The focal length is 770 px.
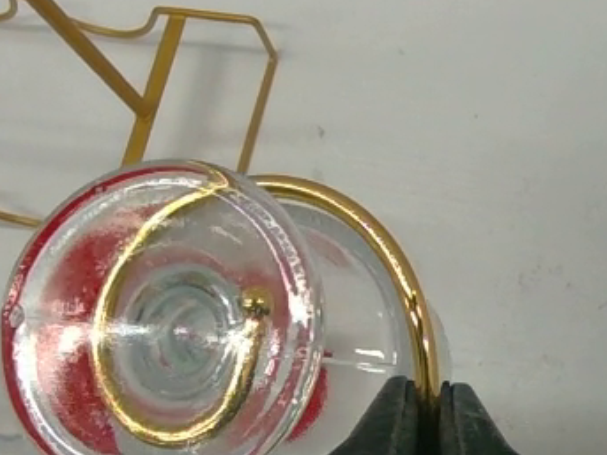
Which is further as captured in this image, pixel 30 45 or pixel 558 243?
pixel 30 45

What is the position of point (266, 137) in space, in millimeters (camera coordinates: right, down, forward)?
(-23, -60, 540)

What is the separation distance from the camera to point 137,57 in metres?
0.58

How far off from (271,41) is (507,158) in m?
0.19

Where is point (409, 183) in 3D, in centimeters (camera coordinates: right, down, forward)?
(7.0, -2.9, 50.4)

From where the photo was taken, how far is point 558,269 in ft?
1.51

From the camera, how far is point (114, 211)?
13.4 cm

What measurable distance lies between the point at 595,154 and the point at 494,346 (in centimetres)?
14.2

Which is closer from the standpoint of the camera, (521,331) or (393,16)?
(521,331)

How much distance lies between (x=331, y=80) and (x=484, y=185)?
0.13m

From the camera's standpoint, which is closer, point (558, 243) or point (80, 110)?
point (558, 243)

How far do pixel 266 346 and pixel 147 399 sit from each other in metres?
0.02

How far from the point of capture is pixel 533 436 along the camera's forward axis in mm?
434

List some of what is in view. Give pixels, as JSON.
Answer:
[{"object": "inverted clear glass", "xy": [161, 333]}]

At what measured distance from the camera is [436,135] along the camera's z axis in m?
0.51

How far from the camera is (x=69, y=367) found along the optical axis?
0.13 metres

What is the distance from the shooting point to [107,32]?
59.3 centimetres

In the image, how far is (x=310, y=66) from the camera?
549 mm
